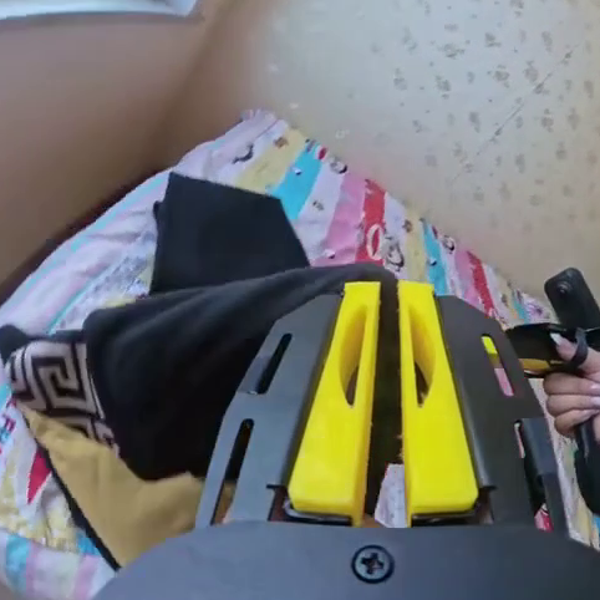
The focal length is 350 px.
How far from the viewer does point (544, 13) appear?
0.778 meters

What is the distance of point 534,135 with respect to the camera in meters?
1.073

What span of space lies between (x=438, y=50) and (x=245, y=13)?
0.755 m

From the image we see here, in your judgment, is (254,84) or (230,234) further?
(254,84)

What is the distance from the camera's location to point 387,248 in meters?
1.102

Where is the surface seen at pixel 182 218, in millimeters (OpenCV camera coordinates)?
(-219, -145, 628)

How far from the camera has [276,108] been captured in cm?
131.1

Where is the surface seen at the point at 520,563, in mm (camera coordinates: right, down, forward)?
(33, 45, 40)

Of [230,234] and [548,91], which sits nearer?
[230,234]

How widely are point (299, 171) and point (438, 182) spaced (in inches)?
23.86

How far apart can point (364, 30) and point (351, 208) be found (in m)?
0.682

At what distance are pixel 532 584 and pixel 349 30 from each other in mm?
1454

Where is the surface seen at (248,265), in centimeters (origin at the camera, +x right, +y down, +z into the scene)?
(-9.4, -6.0, 63.3)

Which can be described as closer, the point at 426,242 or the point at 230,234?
the point at 230,234

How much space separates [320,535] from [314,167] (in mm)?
1254

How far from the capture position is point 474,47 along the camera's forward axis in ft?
3.140

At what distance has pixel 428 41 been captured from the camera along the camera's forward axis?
1.000 m

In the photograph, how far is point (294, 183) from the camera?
1.058m

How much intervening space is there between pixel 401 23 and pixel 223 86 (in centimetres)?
74.2

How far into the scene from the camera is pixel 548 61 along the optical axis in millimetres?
883

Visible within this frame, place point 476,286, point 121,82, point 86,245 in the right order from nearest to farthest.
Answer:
point 86,245
point 121,82
point 476,286

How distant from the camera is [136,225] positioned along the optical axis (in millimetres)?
669

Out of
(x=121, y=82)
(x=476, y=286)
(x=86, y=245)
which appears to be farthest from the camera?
(x=476, y=286)
